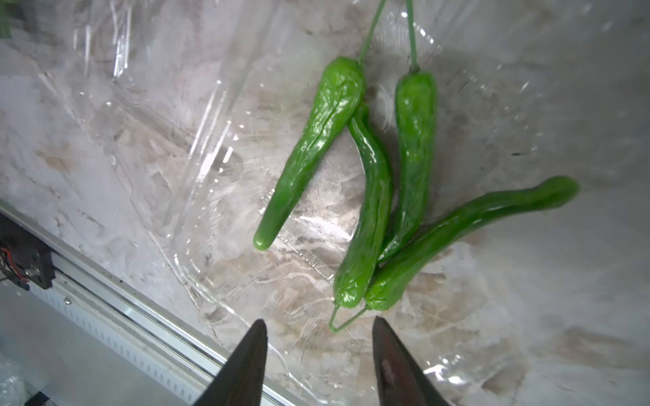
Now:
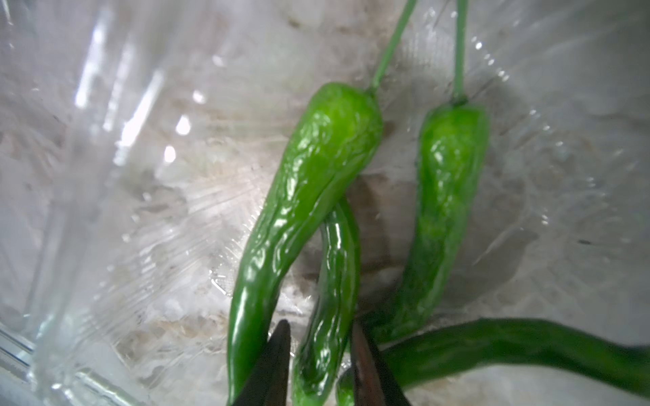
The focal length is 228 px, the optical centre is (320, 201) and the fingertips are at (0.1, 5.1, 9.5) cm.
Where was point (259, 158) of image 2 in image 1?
[290, 124]
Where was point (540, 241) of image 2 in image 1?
[485, 157]
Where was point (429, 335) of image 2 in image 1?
[422, 233]
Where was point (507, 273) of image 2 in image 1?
[466, 185]
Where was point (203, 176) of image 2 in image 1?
[254, 142]
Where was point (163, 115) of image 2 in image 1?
[235, 101]
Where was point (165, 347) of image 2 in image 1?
[225, 282]
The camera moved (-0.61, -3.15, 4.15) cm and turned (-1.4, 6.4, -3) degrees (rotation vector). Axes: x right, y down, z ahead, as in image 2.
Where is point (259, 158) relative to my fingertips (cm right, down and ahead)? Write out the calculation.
Match in image 1: (290, 124)
Lens distortion: small, but non-square pixels can throw off triangulation
Depth ≈ 8.9 cm
Right of the camera = (x - centre x) × depth / focal length = (259 - 320) × 8.9 / 228 = -2.4 cm
Down from the camera = (y - centre y) × depth / focal length = (158 - 201) × 8.9 / 228 = -1.7 cm
From the fingertips = (right, down, depth) - fingertips = (-2.4, -1.7, 8.9) - (0.1, 5.1, 9.5) = (-2.5, -6.8, -0.6) cm
Between the fingers? no
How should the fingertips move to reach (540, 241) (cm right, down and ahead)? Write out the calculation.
Match in image 1: (485, 157)
Lens distortion: small
With the camera's turn undone = (485, 157) rotated by (1.4, -6.4, 3) degrees = (452, 162)
Disparity in x = 452 - 540 = -88 px
Pixels from centre = 452 - 320 = 132 px
Depth = (focal length × move right - pixels from centre × move ahead) / disparity = (228 × (-0.61) - 132 × 4.15) / (-88) = (-139.08 - 547.8) / (-88) = -686.88 / (-88) = 7.8 cm
Right of the camera = (x - centre x) × depth / focal length = (540 - 320) × 7.8 / 228 = 7.5 cm
Down from the camera = (y - centre y) × depth / focal length = (241 - 201) × 7.8 / 228 = 1.4 cm
From the fingertips = (right, down, depth) - fingertips = (7.5, 1.4, 7.8) - (0.1, 5.1, 9.5) = (7.4, -3.7, -1.7) cm
Between the fingers? no
